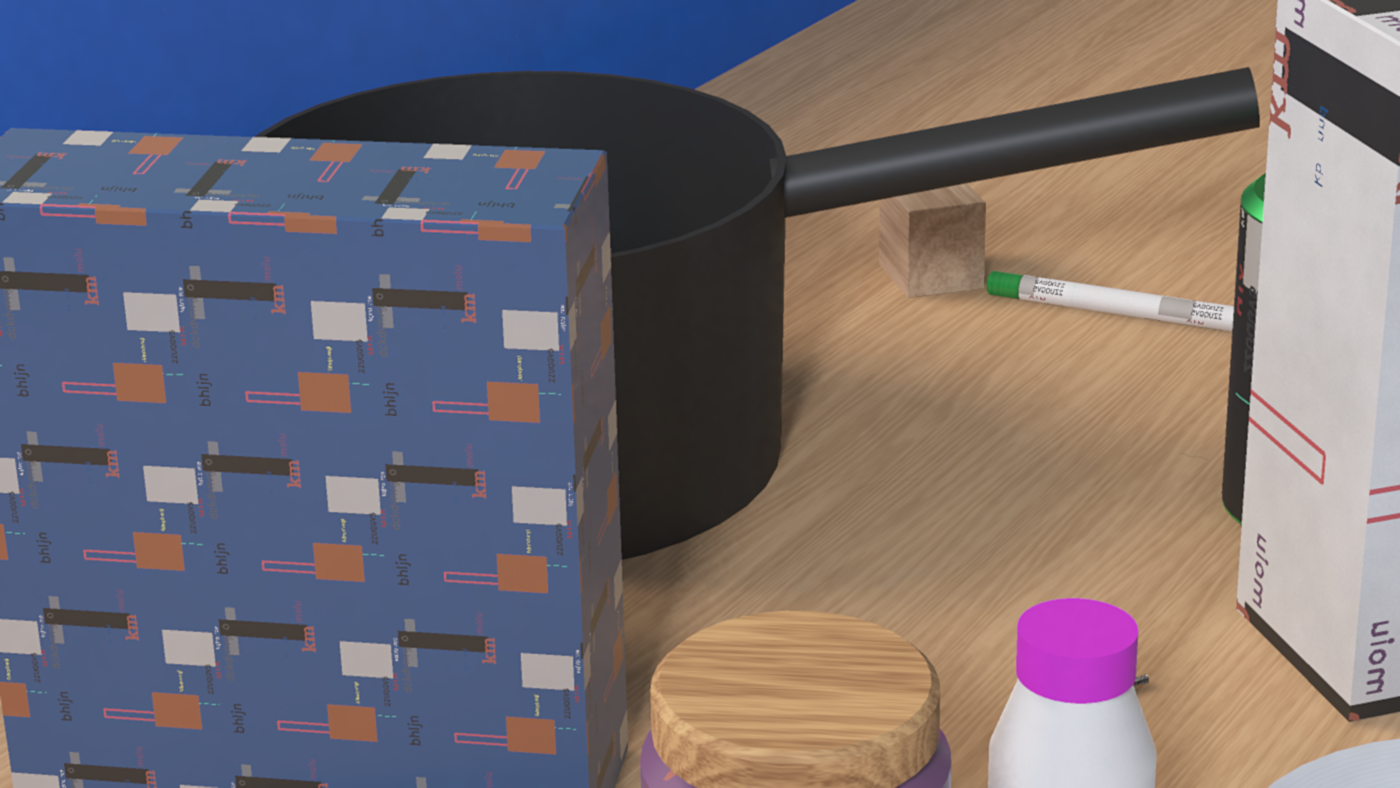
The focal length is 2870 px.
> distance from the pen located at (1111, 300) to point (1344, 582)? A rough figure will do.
310 mm
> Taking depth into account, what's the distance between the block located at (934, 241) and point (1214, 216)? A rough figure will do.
156 mm
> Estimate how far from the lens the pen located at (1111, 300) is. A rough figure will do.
1172 mm
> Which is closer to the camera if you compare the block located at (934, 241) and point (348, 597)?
point (348, 597)
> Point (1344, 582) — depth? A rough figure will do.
879 mm
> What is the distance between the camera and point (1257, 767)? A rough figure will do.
869 mm
